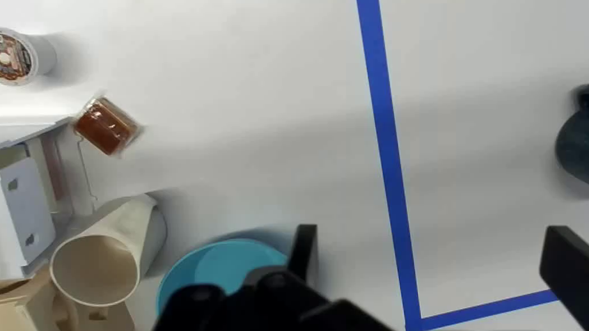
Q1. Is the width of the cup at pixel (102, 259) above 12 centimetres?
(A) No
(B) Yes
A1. (A)

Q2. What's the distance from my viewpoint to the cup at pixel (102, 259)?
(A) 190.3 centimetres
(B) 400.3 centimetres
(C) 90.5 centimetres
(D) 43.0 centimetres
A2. (D)

